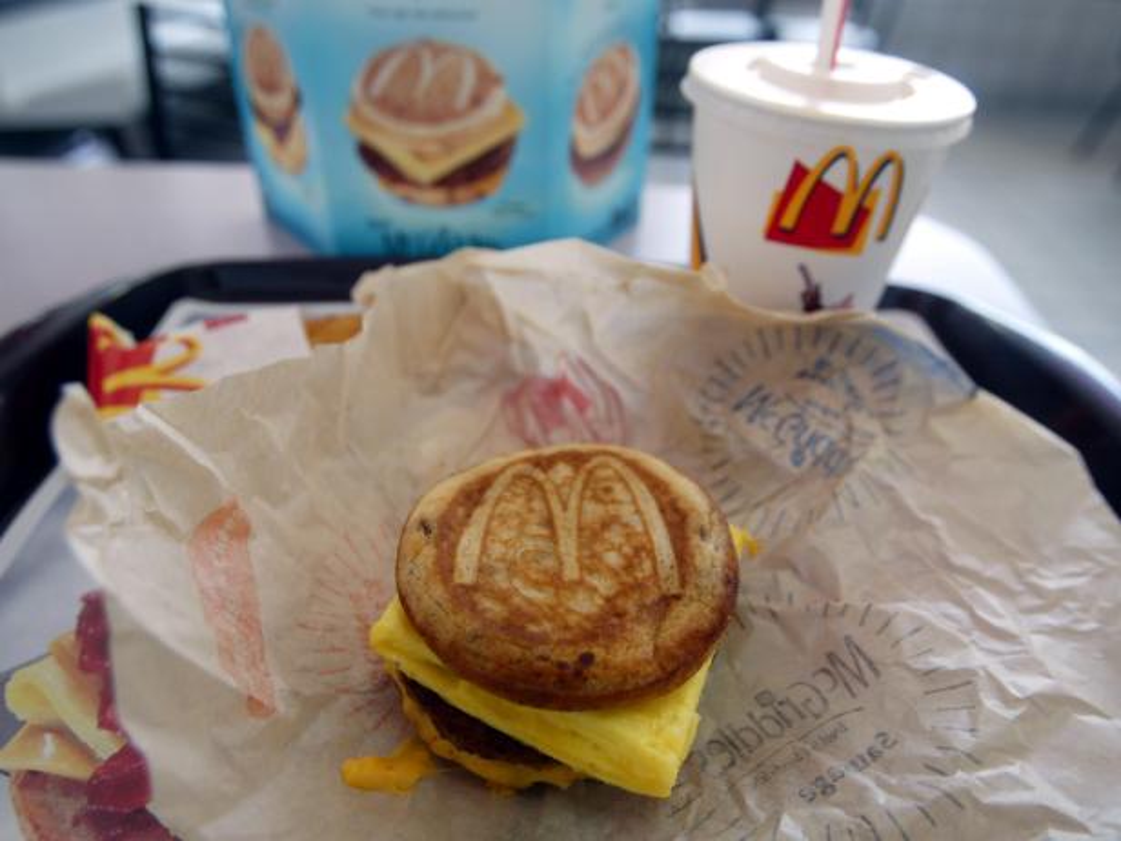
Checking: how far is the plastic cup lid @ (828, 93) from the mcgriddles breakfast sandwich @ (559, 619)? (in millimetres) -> 188 millimetres
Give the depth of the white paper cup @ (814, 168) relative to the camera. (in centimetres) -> 35.8 centimetres
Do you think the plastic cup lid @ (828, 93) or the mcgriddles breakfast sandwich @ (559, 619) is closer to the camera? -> The mcgriddles breakfast sandwich
